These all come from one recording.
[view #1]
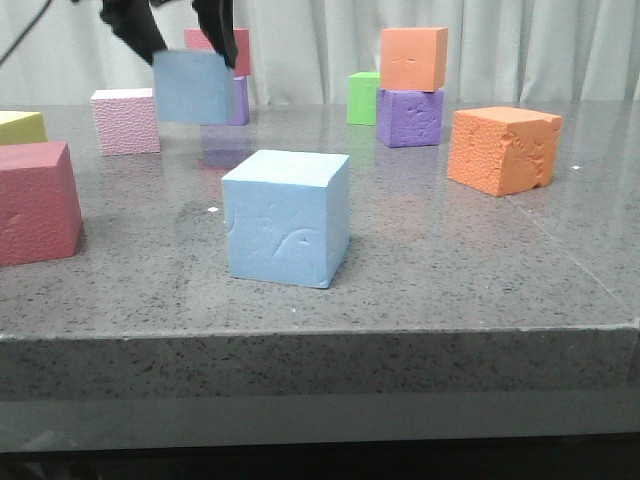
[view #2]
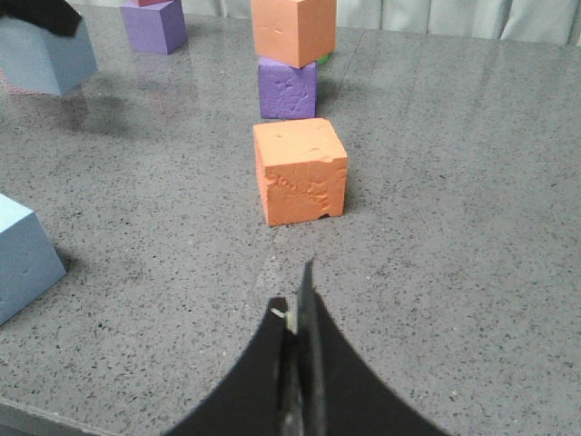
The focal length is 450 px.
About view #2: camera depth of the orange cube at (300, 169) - 0.33 m.
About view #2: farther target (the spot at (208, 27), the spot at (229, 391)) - The spot at (208, 27).
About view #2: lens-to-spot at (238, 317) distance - 0.29 m.
